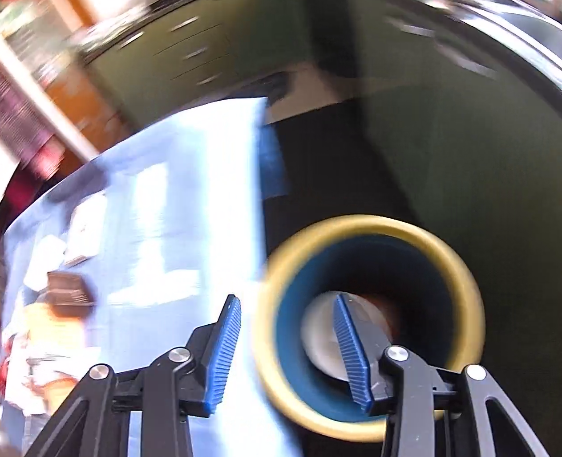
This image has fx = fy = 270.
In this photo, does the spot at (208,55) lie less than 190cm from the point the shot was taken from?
Yep.
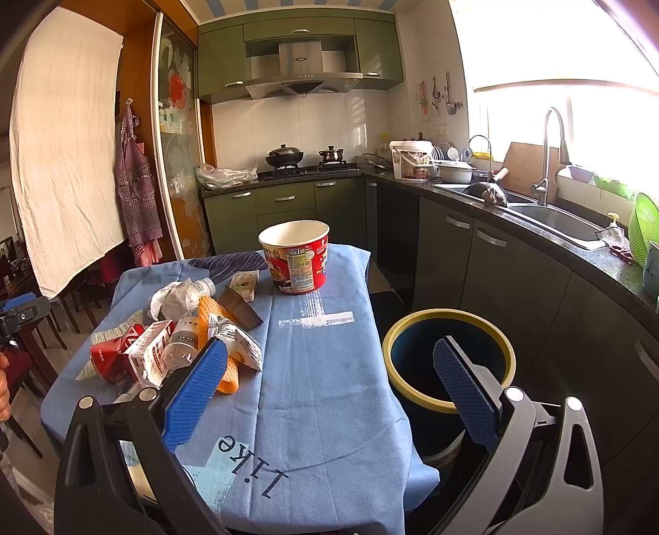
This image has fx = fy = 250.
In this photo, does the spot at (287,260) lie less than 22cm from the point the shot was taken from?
Nope.
